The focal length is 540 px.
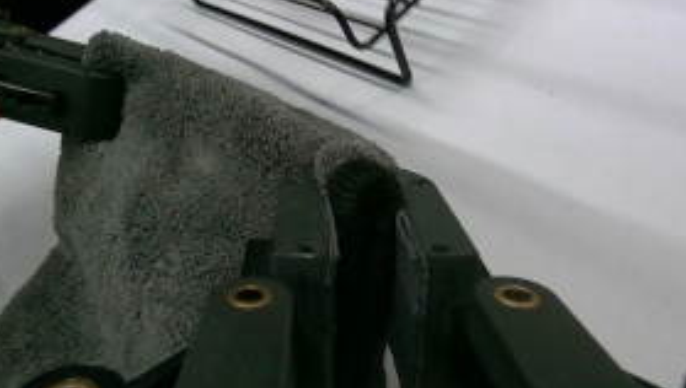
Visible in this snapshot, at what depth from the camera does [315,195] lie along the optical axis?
9.6 cm

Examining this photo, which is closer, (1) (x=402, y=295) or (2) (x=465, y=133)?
(1) (x=402, y=295)

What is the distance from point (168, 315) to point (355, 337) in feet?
0.277

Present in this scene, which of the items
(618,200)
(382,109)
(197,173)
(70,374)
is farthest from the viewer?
(382,109)

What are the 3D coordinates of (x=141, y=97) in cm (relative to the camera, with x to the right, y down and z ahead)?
(-6.6, -3.2, 16.8)

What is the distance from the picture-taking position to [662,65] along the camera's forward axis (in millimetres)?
207

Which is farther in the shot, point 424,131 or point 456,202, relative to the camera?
point 424,131

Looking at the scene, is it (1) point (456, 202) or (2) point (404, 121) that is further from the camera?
(2) point (404, 121)

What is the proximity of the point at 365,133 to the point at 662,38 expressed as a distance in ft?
0.400

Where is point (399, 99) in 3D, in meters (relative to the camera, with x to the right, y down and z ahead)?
(0.025, -0.043, 0.241)

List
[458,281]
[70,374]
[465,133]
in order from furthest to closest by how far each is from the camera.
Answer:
[465,133] → [458,281] → [70,374]

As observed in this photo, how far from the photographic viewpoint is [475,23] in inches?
10.07

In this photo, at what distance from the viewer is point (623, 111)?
19.9cm

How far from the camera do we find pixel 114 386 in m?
0.057

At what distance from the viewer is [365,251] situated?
96 millimetres

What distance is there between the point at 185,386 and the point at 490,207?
155 millimetres

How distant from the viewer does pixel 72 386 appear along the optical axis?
0.187 feet

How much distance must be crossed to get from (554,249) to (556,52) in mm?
95

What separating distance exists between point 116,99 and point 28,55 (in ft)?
0.100

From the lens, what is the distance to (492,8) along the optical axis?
25.8 cm

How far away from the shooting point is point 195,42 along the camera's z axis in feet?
1.088

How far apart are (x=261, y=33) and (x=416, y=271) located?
10.28 inches

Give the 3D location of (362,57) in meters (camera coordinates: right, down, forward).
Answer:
(0.009, -0.068, 0.267)
